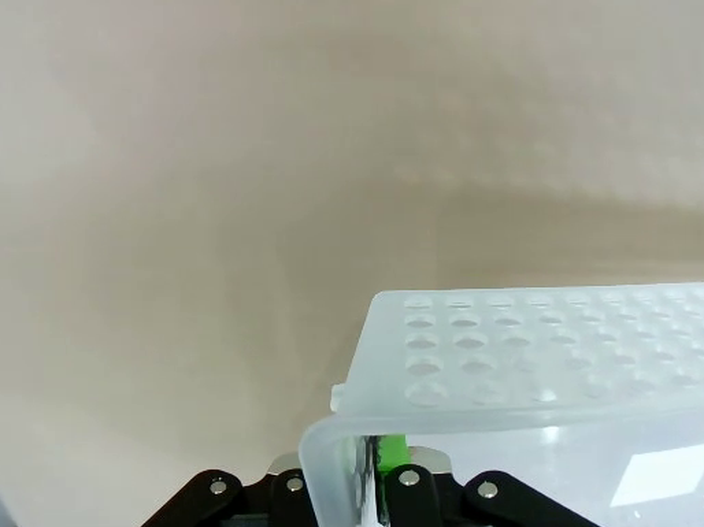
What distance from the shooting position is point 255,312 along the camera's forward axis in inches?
7.48

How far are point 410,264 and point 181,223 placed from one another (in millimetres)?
86

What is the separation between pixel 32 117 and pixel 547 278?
0.698 feet

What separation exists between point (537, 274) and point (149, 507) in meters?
0.264

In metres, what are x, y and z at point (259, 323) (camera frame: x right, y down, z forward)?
(-0.036, 0.024, 0.192)

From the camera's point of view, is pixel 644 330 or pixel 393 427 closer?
pixel 393 427

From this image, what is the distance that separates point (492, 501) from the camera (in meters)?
0.089

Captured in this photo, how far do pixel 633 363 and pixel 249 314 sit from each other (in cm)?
13.8

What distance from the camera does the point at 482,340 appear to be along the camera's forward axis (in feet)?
0.387

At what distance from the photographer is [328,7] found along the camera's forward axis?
140 mm

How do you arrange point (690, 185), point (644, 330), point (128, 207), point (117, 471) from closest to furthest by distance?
point (644, 330) < point (690, 185) < point (128, 207) < point (117, 471)

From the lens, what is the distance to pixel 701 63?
125mm

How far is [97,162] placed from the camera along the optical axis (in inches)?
6.88

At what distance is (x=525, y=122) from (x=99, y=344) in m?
0.206

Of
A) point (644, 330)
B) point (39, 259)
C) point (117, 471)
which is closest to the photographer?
point (644, 330)

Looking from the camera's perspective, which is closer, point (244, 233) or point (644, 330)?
point (644, 330)

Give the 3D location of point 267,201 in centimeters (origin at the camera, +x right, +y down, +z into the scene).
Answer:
(-2.9, -2.2, 17.0)

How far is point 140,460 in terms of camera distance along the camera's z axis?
24.7cm

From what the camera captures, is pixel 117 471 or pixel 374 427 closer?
pixel 374 427

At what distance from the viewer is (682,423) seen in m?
0.171

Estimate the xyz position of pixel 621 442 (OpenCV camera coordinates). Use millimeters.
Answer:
(111, 73, 174)

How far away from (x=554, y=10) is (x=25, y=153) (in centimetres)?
21.1

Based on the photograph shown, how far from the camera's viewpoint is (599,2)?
0.410 ft
